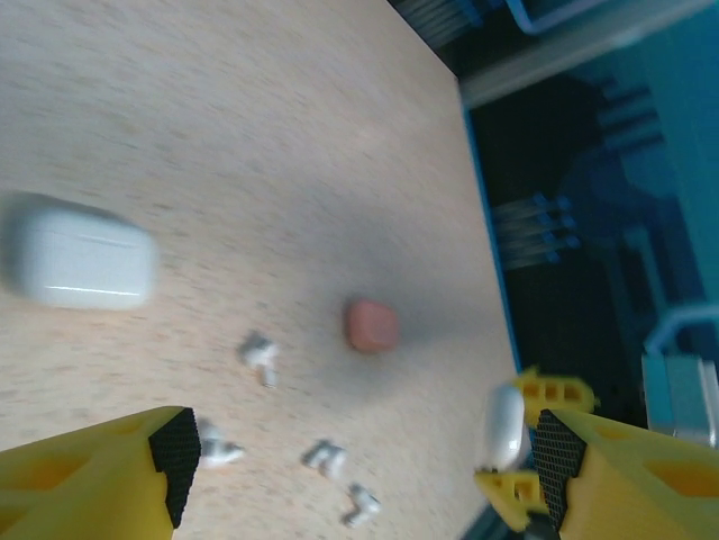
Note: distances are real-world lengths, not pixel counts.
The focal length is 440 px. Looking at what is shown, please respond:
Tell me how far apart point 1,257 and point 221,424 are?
0.14 metres

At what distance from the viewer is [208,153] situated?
29.5cm

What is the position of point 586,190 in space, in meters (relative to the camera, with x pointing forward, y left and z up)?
(0.778, -0.407, 0.141)

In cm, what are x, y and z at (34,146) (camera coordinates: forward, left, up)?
(20.6, 15.5, 5.8)

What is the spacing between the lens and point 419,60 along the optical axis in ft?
2.29

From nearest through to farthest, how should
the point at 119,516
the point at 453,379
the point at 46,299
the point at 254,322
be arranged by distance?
the point at 119,516 < the point at 46,299 < the point at 254,322 < the point at 453,379

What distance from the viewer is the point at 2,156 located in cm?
19.5

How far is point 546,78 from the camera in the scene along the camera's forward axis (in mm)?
827

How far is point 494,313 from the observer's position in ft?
2.40

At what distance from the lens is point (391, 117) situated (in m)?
0.56

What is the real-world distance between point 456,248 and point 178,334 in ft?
1.56

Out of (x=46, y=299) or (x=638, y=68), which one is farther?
(x=638, y=68)

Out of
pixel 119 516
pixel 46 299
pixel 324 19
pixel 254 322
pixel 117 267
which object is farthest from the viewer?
pixel 324 19

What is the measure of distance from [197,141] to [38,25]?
0.316 feet

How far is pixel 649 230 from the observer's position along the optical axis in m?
0.72

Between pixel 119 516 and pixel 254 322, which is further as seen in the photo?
pixel 254 322

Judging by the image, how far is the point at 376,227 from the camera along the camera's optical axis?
463mm

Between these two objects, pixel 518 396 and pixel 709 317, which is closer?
pixel 518 396

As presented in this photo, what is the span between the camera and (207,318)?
0.27 m

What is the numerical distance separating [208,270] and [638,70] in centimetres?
81.6

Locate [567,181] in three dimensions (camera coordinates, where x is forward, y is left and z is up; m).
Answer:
(0.796, -0.382, 0.160)

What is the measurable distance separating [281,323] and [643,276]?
2.191 feet

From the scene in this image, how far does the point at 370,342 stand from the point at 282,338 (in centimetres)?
8.9
